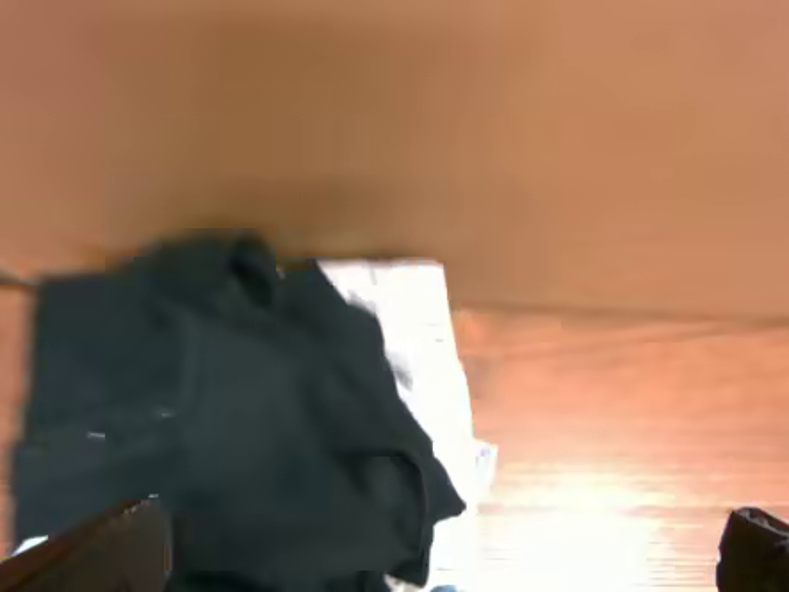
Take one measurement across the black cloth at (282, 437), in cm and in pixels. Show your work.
True span: about 21.6 cm
Opposite edges: (24, 435), (428, 439)
Span in the image = sqrt((428 - 24)^2 + (439 - 435)^2) = 404 px
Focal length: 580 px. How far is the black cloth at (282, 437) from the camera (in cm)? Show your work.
Depth = focal length * true span / span in the image = 580 * 21.6 / 404 = 31.0 cm
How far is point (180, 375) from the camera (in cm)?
28.8
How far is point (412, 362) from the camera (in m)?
0.373
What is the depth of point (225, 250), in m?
0.333
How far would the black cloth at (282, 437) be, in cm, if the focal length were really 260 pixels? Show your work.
Depth = focal length * true span / span in the image = 260 * 21.6 / 404 = 13.9 cm
